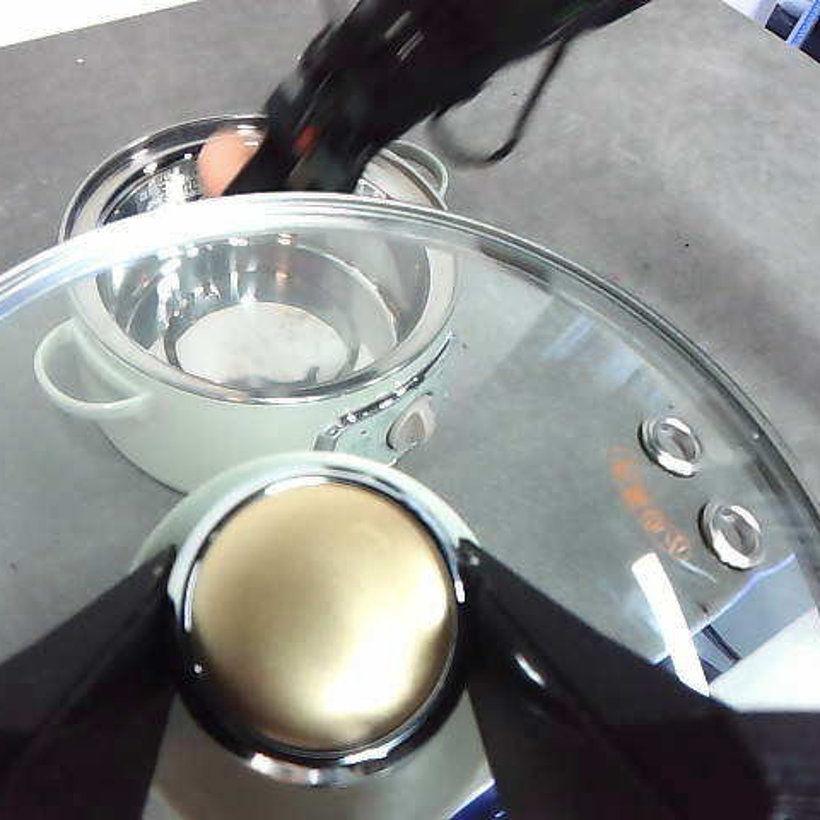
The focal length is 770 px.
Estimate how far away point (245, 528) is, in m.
0.108
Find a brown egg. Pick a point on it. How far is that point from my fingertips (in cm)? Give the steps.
Where the fingertips would meet: at (318, 567), depth ≈ 13.3 cm
Brown egg: at (228, 149), depth ≈ 48.3 cm
Ahead = object depth − fingertip depth = 48.3 − 13.3 = 35.0 cm
Right of the fingertips ≈ -5.6 cm
Down from the fingertips ≈ -19.0 cm
Straight-line distance = √(ahead² + right² + down²) = √(35.0² + (-5.6)² + (-19.0)²) = 40.2 cm
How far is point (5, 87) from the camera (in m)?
0.738
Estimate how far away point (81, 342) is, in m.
0.424
